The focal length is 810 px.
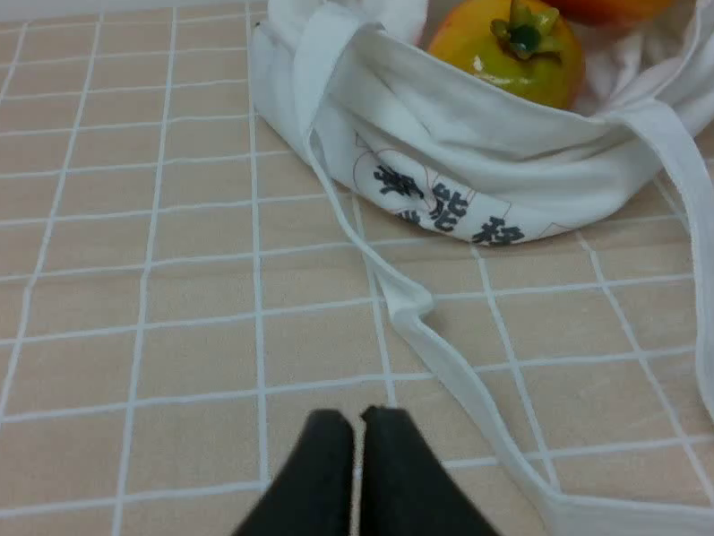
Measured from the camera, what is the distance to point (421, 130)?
339mm

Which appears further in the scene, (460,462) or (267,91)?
(267,91)

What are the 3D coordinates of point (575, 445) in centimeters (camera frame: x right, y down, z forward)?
(7.5, 6.1, 28.0)

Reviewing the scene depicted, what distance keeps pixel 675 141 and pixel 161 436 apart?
0.211 metres

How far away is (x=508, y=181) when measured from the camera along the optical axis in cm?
33.4

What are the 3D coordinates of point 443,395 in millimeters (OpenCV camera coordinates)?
(32, 47, 297)

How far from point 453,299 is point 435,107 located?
0.263 ft

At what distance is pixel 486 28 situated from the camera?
0.349 metres

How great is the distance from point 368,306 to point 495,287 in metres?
0.054

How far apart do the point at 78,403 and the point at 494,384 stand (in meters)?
0.154

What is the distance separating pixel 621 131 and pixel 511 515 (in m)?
0.160

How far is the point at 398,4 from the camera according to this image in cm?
38.5

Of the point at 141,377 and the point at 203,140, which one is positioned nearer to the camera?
the point at 141,377

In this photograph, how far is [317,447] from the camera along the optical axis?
0.101m

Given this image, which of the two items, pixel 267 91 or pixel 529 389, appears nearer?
pixel 529 389

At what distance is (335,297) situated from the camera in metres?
0.335

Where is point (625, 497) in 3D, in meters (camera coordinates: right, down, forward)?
(0.087, 0.074, 0.266)

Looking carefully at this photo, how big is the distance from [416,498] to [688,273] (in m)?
0.287

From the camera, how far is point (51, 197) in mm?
389

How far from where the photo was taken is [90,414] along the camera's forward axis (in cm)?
29.3

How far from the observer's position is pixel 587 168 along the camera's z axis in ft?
1.090
